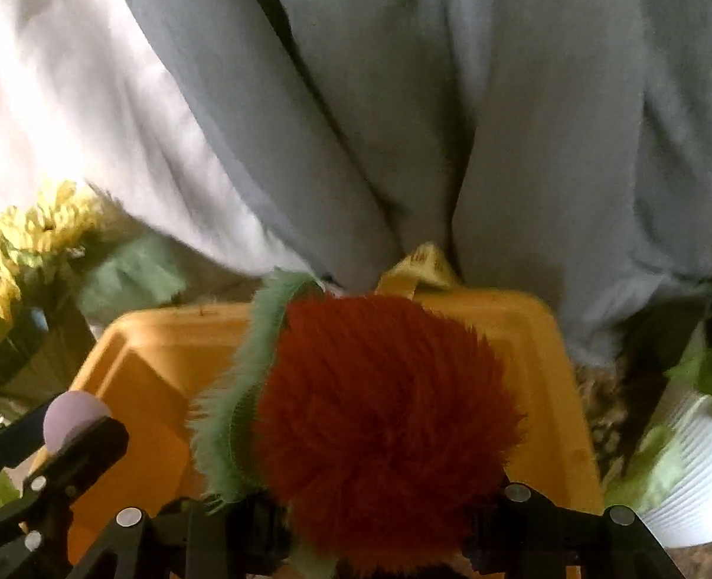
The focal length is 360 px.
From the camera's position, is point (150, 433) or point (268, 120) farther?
point (150, 433)

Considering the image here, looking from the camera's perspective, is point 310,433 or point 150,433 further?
point 150,433

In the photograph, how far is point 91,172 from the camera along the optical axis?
232 millimetres

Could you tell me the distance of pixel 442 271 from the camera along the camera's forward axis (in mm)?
181

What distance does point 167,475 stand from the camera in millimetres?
243

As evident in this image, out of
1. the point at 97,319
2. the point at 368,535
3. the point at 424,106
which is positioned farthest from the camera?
the point at 97,319

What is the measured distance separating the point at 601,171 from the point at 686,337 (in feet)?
0.68

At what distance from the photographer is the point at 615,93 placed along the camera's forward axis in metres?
0.12

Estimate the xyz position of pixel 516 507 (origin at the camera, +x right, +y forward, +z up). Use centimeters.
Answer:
(3.6, 6.5, -4.8)

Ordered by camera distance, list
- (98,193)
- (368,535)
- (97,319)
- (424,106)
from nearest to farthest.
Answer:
1. (368,535)
2. (424,106)
3. (97,319)
4. (98,193)

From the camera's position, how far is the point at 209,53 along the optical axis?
0.518 ft

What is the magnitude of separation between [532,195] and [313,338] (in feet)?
0.48

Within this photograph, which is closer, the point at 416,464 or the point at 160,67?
the point at 416,464

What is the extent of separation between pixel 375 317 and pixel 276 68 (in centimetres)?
15.7

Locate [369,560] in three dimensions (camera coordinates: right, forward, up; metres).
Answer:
(0.002, 0.060, -0.056)

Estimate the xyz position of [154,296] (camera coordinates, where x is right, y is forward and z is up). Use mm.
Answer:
(-152, 245, -2)

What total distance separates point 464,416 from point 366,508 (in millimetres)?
28

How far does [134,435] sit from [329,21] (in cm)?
29.4

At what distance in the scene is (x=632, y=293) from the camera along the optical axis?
0.26 metres

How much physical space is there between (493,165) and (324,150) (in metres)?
0.10

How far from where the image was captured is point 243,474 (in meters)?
0.07

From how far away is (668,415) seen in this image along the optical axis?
0.416 feet

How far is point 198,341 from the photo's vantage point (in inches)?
8.67
